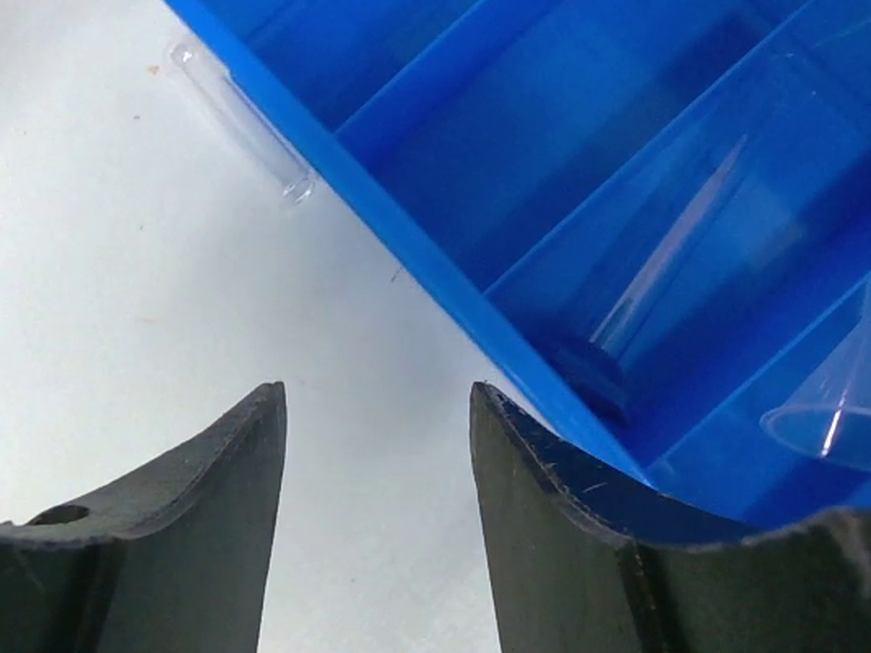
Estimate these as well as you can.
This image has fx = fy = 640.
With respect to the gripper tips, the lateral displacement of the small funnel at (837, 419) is 181 mm to the right.
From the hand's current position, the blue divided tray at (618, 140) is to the right.
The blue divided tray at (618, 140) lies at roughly 283 mm from the camera.
